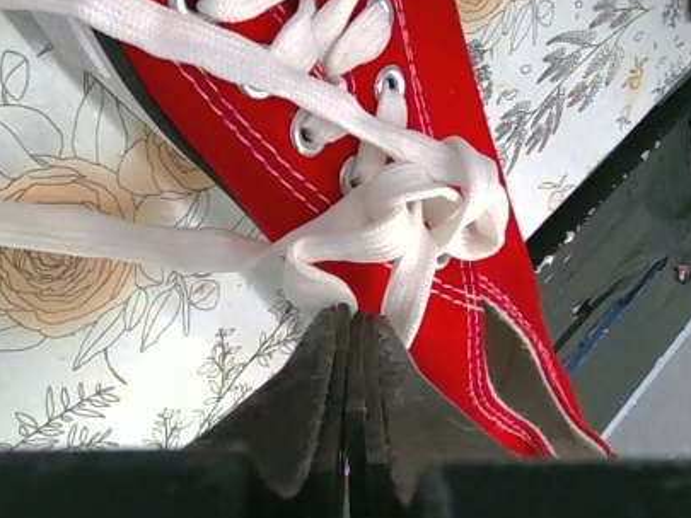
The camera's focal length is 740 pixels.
The point at (x=618, y=130) is at a depth of 29.9 centimeters.
A straight line from the point at (x=364, y=430) to the point at (x=519, y=75) would be 19.5 centimeters long.
The point at (x=63, y=254) lies at a distance from the point at (x=413, y=239) of about 8.4 centimeters.
